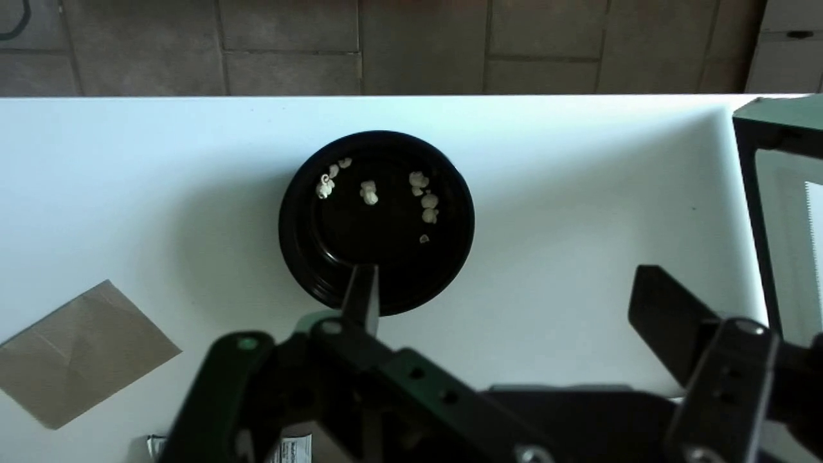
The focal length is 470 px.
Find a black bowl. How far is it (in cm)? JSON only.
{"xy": [341, 233], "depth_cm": 47.8}
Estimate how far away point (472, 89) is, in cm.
116.3
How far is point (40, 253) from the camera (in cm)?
43.8
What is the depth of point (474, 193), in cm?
49.3
